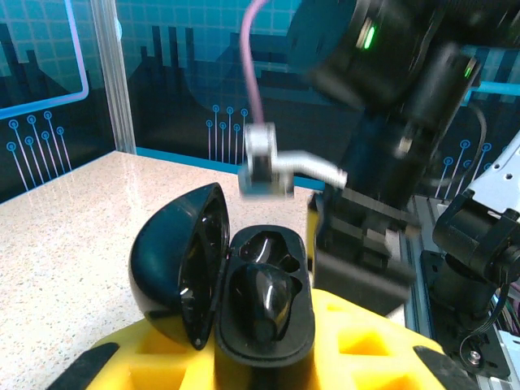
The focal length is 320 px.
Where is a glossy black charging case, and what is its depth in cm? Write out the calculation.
Location: (192, 279)
Endpoints: (142, 229), (314, 336)
Apparent size = √((314 − 142)² + (336 − 229)²) = 203 px
Real size ≈ 4.0 cm
Depth = focal length × real size ÷ apparent size = 320 × 4.0 ÷ 203 = 6.3 cm
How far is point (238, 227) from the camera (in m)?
0.553
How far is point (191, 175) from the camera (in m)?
0.721
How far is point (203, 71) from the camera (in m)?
0.728
